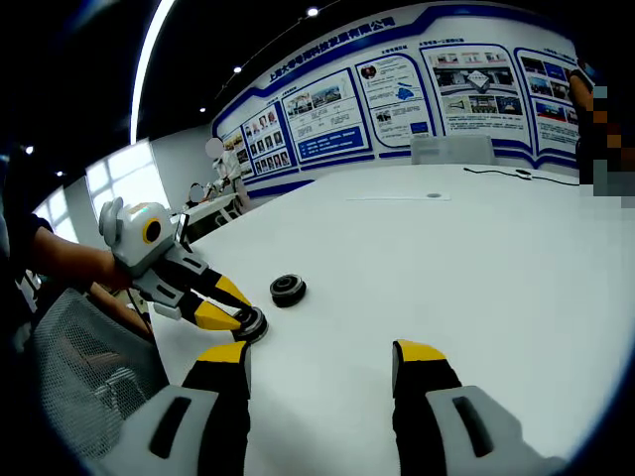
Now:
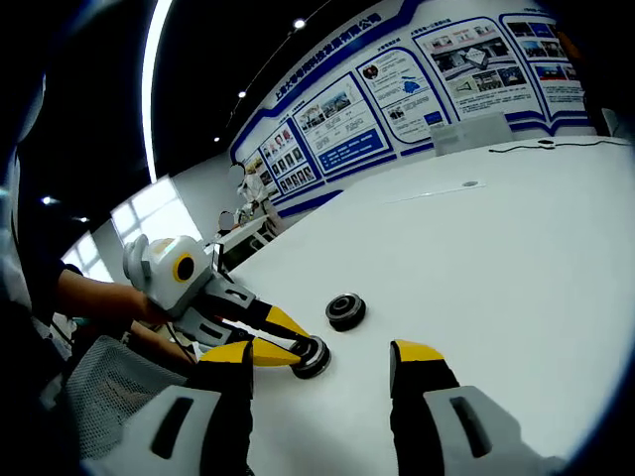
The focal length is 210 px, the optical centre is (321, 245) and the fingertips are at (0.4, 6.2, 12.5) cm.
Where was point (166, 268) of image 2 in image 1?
[137, 227]
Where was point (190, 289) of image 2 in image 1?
[153, 251]
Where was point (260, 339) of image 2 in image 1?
[208, 303]
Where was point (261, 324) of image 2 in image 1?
[211, 291]
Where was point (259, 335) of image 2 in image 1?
[208, 300]
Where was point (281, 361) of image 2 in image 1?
[224, 325]
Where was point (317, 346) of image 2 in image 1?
[256, 316]
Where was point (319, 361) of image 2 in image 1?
[256, 329]
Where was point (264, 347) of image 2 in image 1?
[211, 310]
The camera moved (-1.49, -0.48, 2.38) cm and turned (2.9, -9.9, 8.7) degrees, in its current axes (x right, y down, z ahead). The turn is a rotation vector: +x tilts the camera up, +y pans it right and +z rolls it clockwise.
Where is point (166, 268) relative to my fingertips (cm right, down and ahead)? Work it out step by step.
Same point in image 1: (137, 227)
Lens distortion: too large to triangulate
Depth by eye ≈ 14.7 cm
Right of the camera ≈ -13.6 cm
Down from the camera ≈ 2.0 cm
Offset = (right, down, depth) - fingertips = (-13.6, 2.0, 14.7) - (0.4, 6.2, 12.5) = (-14.0, -4.2, 2.2) cm
Between the fingers? no
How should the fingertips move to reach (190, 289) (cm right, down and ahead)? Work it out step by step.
Same point in image 1: (153, 251)
Lens distortion: too large to triangulate
Depth by eye ≈ 17.1 cm
Right of the camera ≈ -12.7 cm
Down from the camera ≈ 4.2 cm
Offset = (right, down, depth) - fingertips = (-12.7, 4.2, 17.1) - (0.4, 6.2, 12.5) = (-13.1, -2.0, 4.6) cm
Between the fingers? no
